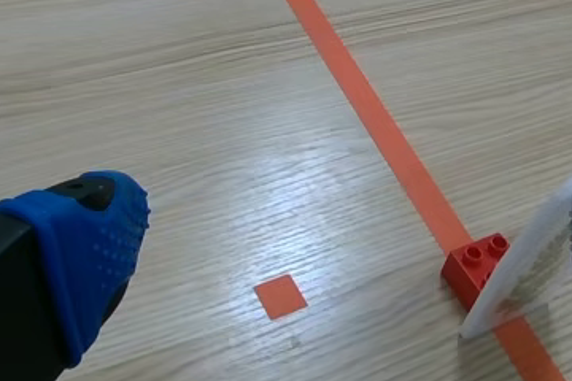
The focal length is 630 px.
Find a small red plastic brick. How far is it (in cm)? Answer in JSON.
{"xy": [469, 264], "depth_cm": 30.6}
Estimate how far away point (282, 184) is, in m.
0.35
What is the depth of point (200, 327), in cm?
28.9
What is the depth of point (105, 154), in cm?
34.3
